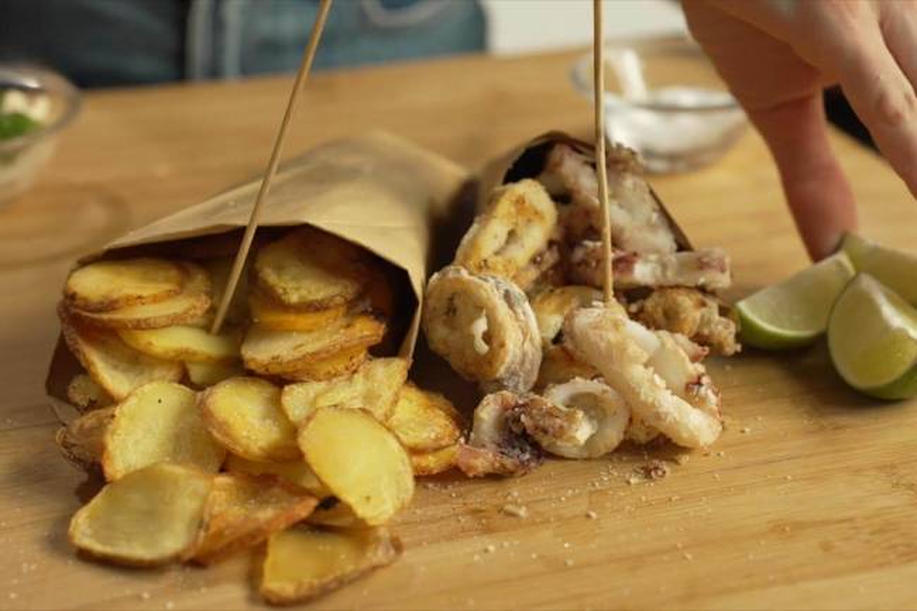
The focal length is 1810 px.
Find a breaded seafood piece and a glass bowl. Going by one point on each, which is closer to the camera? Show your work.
Breaded seafood piece: at (483, 329), depth: about 57.3 cm
Glass bowl: at (665, 102), depth: about 80.6 cm
Depths: 57.3 < 80.6
Closer: breaded seafood piece
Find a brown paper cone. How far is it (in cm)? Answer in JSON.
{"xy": [329, 201], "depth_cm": 60.5}
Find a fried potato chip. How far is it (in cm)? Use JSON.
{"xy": [160, 309], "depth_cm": 57.0}
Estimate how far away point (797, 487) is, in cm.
54.8
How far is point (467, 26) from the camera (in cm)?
96.7
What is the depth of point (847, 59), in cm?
57.8
